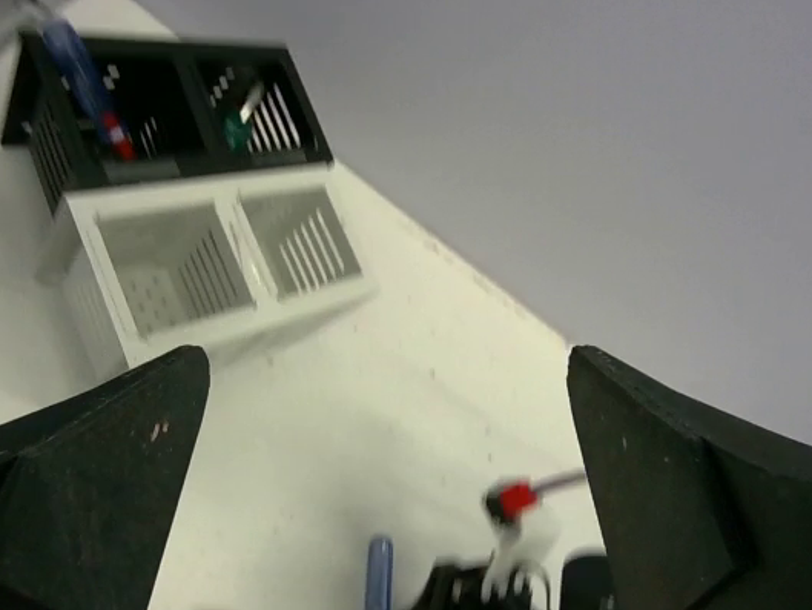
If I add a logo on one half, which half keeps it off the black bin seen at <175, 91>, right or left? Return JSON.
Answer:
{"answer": "right"}
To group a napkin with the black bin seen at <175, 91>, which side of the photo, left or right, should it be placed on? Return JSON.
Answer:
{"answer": "left"}
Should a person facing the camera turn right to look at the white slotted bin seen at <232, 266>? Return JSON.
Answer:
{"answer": "yes"}
